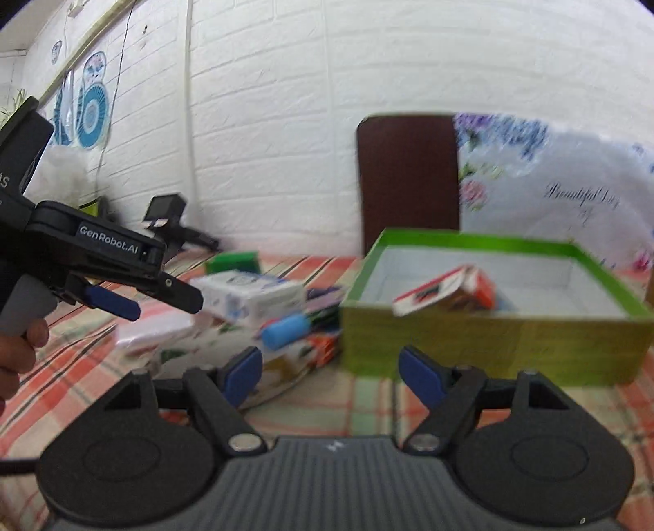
Prompt: What's the z-distance of the green box @ (491, 335) from the camera? Give it in mm.
Response: 186 mm

Prompt: Who's farther from the camera here, the spot at pixel (343, 46) or the spot at pixel (558, 362)?
Response: The spot at pixel (343, 46)

Prompt: Is the spot at pixel (101, 175) in front of the spot at pixel (273, 74), as seen from the camera?
Response: No

Prompt: From this vantage point, how far off is the spot at pixel (350, 42)? Give it in mm.
Response: 418 mm

Prompt: Would you say the spot at pixel (204, 203) or the spot at pixel (502, 469) is farther from the camera?
Response: The spot at pixel (204, 203)

Prompt: Distance of the green box @ (491, 335) relative to the spot at pixel (204, 203)? Give it in mm.
Response: 626 mm

